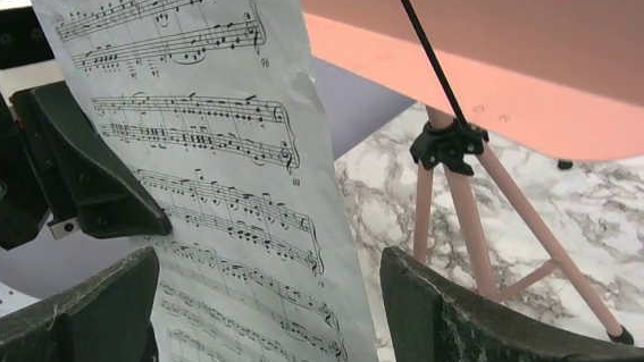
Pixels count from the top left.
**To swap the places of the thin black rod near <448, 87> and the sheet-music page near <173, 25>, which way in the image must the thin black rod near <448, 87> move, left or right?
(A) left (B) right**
(A) left

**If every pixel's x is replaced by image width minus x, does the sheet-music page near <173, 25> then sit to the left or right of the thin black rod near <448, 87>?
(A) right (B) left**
(A) right

